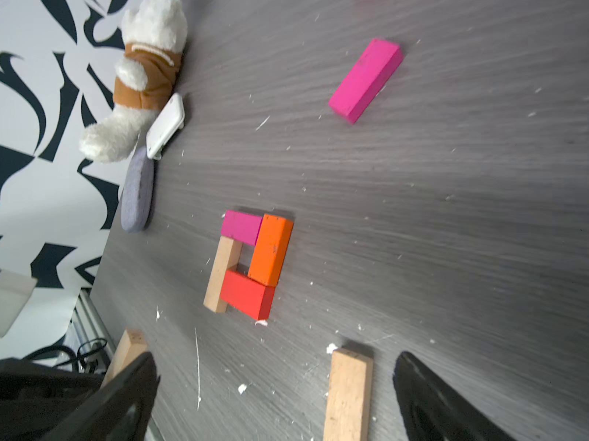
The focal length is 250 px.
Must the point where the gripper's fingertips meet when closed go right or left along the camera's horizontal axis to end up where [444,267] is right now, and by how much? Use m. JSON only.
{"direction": "right", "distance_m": 0.099}

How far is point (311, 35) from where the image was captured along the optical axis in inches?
11.20

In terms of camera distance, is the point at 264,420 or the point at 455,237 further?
the point at 264,420

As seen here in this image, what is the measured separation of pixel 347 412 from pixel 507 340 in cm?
10.0

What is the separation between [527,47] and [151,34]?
52.2 cm

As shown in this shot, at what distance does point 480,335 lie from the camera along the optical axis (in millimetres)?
145

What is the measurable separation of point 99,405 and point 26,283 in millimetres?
157

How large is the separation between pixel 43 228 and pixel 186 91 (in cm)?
43.7

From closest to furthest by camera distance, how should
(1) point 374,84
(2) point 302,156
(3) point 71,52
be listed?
(1) point 374,84
(2) point 302,156
(3) point 71,52

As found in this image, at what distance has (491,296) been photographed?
0.478 feet

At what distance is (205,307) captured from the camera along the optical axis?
0.957 feet

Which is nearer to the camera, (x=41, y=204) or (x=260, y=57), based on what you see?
(x=260, y=57)

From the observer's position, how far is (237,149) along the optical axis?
324mm

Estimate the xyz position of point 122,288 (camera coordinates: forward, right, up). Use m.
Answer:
(0.446, -0.325, -0.120)

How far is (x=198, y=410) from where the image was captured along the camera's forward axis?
10.25 inches

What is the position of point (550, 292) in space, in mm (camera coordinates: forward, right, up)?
(134, 129, -34)

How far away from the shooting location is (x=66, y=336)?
57.5cm

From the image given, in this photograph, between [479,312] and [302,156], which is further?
[302,156]

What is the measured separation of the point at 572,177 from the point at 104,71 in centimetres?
79.0

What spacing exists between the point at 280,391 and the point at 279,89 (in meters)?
0.30

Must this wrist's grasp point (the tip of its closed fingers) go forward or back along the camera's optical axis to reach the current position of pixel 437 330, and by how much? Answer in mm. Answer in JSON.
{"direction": "forward", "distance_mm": 62}

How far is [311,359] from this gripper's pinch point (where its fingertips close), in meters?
0.12

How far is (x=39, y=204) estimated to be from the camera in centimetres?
51.0

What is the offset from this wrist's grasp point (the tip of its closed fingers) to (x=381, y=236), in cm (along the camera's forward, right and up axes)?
(9.4, 7.0, 4.0)

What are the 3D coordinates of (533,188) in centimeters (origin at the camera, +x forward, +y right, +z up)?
(14.7, 13.3, 1.7)

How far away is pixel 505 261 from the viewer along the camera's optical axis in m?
0.15

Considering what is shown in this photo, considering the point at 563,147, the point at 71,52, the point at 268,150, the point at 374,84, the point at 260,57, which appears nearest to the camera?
the point at 563,147
